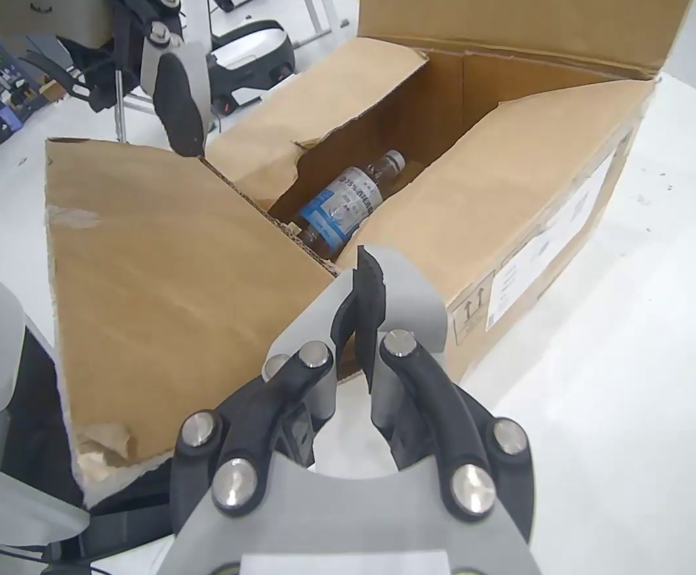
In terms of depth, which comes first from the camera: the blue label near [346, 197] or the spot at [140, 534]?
The blue label near [346, 197].

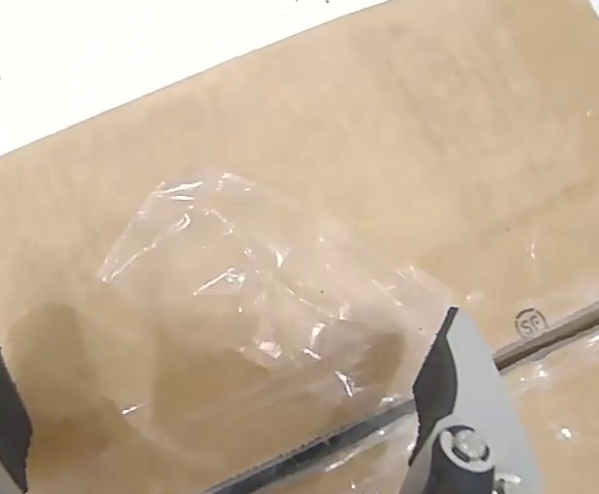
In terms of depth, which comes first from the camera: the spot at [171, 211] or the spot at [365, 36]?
The spot at [171, 211].

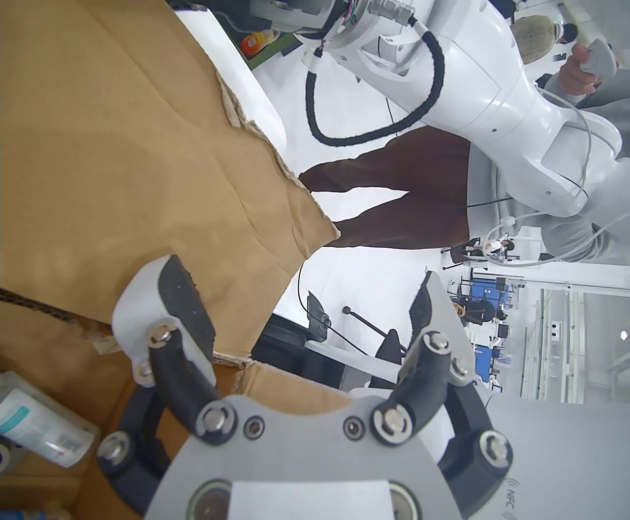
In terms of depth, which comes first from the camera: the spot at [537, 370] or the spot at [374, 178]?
The spot at [374, 178].

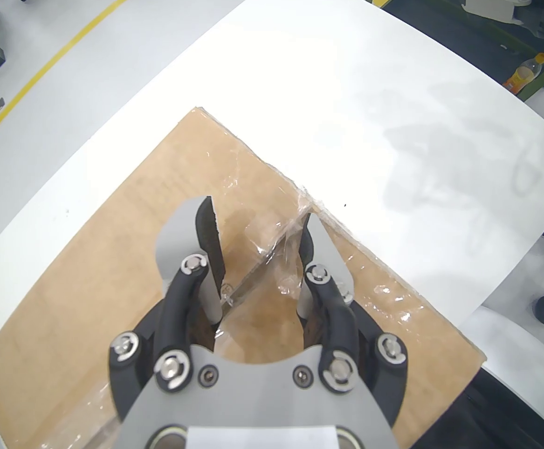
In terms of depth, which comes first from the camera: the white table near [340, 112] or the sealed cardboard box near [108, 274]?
The sealed cardboard box.

